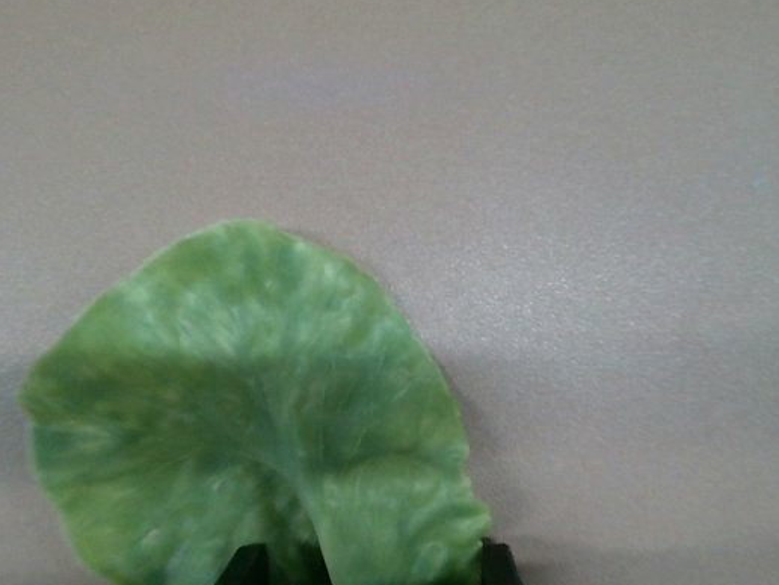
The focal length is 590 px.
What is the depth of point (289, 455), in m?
0.147
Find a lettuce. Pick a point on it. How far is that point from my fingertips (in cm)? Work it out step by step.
Where the fingertips would meet: at (374, 569), depth ≈ 16.4 cm
Lettuce: at (245, 416), depth ≈ 14.9 cm
Forward = object depth − fingertip depth = 14.9 − 16.4 = -1.5 cm
Right of the fingertips ≈ -3.2 cm
Down from the fingertips ≈ -4.4 cm
Total distance = √(forward² + right² + down²) = √((-1.5)² + (-3.2)² + (-4.4)²) = 5.6 cm
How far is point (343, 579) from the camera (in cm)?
14.1
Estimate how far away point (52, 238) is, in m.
0.153
